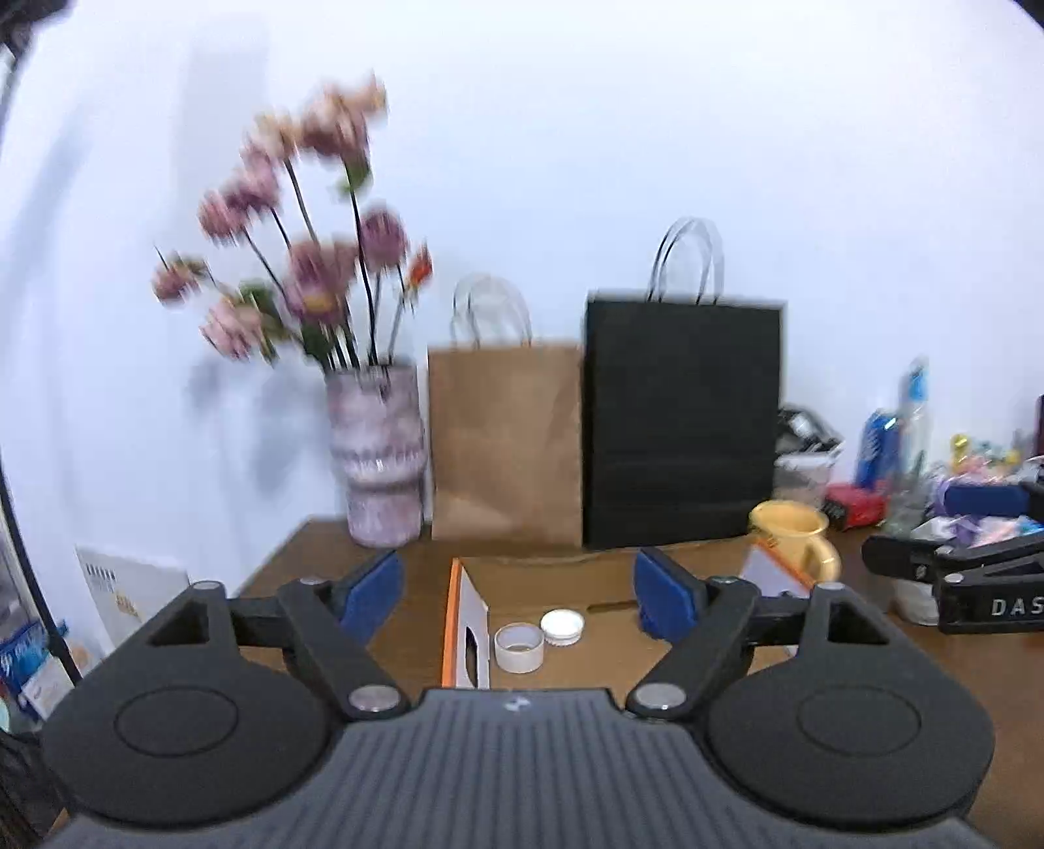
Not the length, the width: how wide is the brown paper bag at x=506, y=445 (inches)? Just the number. 8.0
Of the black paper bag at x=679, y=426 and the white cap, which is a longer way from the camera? black paper bag
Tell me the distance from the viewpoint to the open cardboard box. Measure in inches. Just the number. 18.8
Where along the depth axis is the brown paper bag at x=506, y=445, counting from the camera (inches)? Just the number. 25.1
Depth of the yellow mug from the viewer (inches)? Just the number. 18.7
